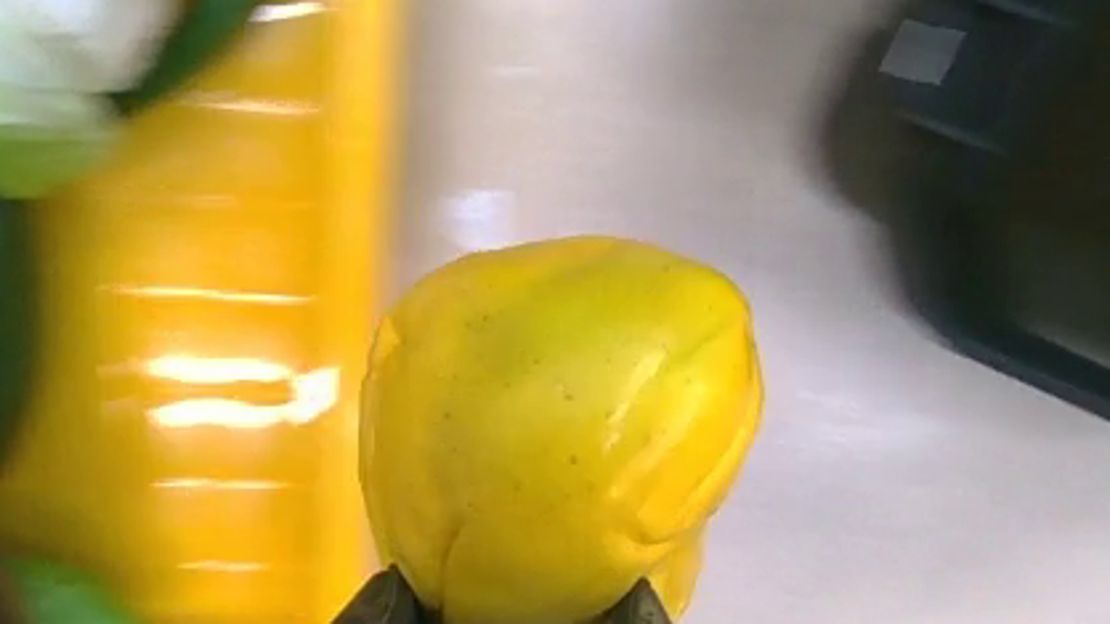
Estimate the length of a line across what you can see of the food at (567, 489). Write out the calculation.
Physical size ≈ 4.2 cm
Edge pixels: (362, 407), (699, 542)
Size in pixels = sqrt((699 - 362)^2 + (542 - 407)^2) = 363 px
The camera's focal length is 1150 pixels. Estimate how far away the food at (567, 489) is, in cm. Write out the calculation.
Depth = focal length * physical size / size in pixels = 1150 * 4.2 / 363 = 13.3 cm
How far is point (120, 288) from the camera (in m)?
0.315
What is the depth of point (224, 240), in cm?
31.5
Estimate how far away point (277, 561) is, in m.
0.348
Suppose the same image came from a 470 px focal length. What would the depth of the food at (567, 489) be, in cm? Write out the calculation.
Depth = focal length * physical size / size in pixels = 470 * 4.2 / 363 = 5.4 cm
